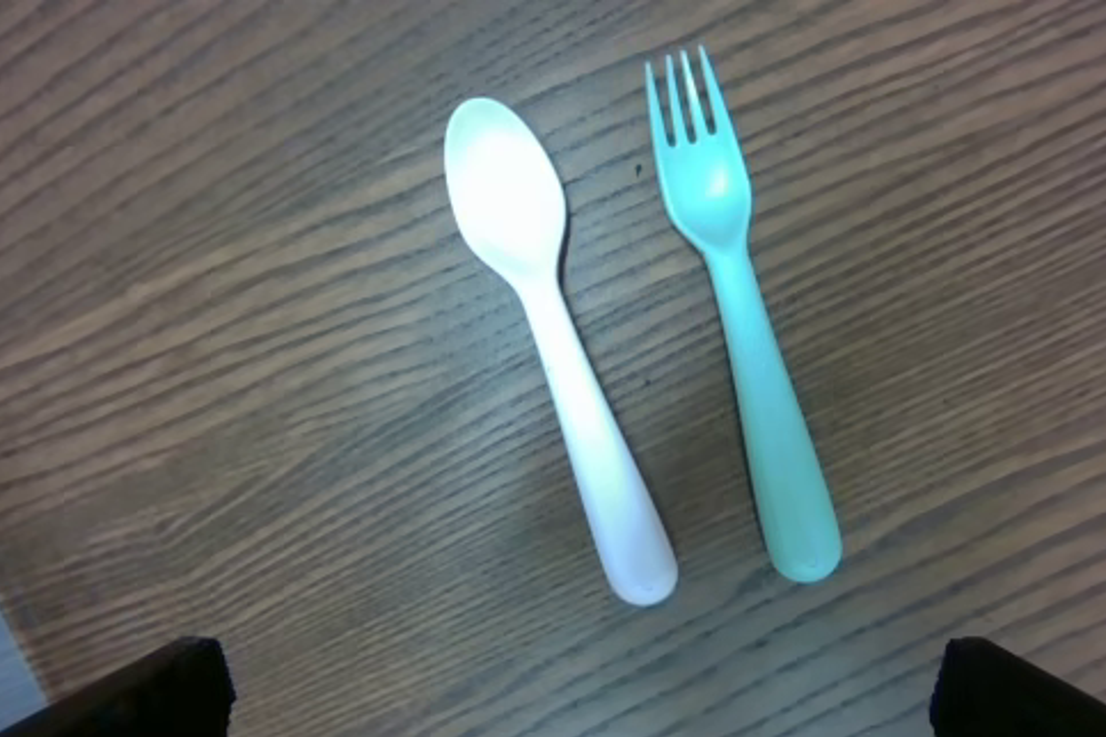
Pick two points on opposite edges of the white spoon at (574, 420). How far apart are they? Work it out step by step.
True size ≈ 15.8 cm
Edge pixels: (477, 100), (630, 604)
Apparent size = √((630 − 477)² + (604 − 100)²) = 527 px
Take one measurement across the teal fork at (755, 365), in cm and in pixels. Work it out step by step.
True size ≈ 16.3 cm
Edge pixels: (668, 58), (817, 580)
Apparent size = √((817 − 668)² + (580 − 58)²) = 543 px
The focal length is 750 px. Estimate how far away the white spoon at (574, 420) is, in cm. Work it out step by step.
Distance from the camera = focal length × true size ÷ apparent size = 750 × 15.8 ÷ 527 = 22.5 cm
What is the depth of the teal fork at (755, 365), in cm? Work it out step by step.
Distance from the camera = focal length × true size ÷ apparent size = 750 × 16.3 ÷ 543 = 22.5 cm
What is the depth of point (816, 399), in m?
0.226
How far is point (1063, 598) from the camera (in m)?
0.227
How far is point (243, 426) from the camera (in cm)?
24.1
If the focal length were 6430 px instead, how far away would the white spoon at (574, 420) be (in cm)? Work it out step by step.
Distance from the camera = focal length × true size ÷ apparent size = 6430 × 15.8 ÷ 527 = 192.8 cm
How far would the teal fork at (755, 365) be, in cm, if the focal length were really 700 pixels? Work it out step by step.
Distance from the camera = focal length × true size ÷ apparent size = 700 × 16.3 ÷ 543 = 21.0 cm
